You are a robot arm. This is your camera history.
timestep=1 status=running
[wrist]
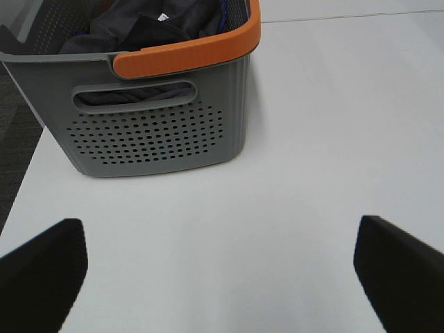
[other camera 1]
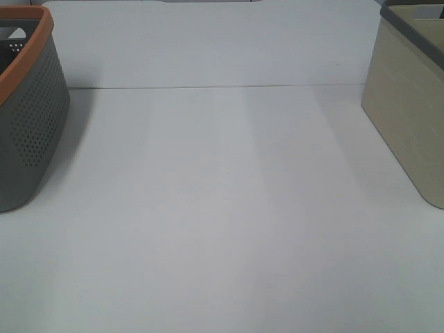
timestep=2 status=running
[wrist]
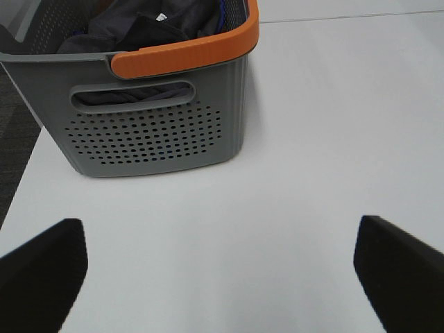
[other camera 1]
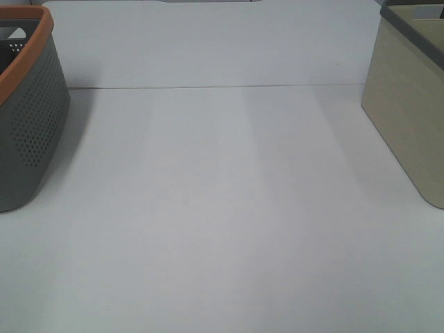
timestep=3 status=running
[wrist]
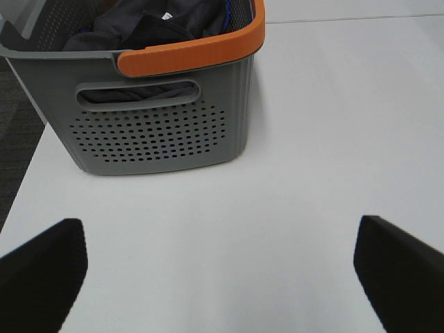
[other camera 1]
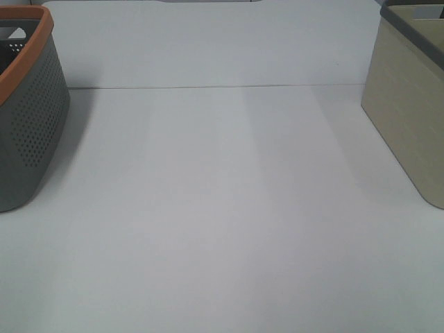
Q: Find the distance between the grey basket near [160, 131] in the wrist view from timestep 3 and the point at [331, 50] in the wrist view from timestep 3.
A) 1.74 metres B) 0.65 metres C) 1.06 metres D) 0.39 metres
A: D)
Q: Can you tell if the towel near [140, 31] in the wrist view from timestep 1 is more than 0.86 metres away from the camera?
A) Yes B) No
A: B)
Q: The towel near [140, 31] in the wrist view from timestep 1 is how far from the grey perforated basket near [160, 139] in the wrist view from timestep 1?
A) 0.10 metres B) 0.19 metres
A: B)
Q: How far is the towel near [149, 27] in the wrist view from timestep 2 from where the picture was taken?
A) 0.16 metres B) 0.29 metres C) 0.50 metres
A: C)
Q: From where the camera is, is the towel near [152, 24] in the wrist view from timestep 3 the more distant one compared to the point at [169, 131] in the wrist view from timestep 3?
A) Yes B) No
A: A)
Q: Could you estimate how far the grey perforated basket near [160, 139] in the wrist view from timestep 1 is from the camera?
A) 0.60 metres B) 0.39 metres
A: B)
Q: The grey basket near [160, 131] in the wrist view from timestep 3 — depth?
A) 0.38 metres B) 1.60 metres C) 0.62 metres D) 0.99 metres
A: A)
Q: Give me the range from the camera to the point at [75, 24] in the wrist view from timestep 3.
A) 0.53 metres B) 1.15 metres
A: A)
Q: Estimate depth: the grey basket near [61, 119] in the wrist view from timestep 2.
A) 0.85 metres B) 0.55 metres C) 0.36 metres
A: C)
